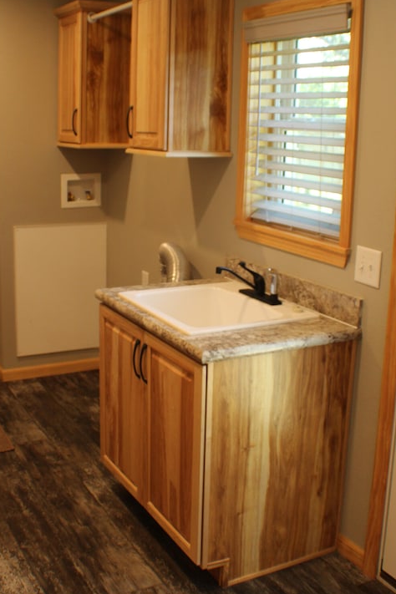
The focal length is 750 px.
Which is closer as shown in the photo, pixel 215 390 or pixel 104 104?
pixel 215 390

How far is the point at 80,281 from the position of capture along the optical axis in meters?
4.84

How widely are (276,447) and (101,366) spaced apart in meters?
0.91

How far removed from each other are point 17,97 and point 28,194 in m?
0.58

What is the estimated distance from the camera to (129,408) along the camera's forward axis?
3.00m

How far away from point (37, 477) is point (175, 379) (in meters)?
1.22

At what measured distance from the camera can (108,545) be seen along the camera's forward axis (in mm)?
2927

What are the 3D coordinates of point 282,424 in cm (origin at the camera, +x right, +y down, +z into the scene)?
(30, 45, 263)

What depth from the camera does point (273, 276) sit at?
297 centimetres

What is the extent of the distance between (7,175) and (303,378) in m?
2.59

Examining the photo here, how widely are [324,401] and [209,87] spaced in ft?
4.81

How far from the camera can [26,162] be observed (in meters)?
4.49

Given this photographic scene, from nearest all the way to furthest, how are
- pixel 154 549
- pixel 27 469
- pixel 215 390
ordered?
pixel 215 390
pixel 154 549
pixel 27 469

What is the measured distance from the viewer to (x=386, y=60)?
2.45 m

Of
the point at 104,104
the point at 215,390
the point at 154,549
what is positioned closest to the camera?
the point at 215,390

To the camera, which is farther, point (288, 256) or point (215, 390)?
point (288, 256)

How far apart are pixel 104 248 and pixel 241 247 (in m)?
1.71

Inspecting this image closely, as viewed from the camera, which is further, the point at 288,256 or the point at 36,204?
the point at 36,204

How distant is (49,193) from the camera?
4608 millimetres

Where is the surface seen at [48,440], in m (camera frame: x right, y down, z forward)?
(-0.77, 0.73, 3.84)

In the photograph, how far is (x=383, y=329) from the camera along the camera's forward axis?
2.59 m

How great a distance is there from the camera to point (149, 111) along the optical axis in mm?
3306

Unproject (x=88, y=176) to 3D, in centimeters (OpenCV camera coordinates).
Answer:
(-70, -77, 473)
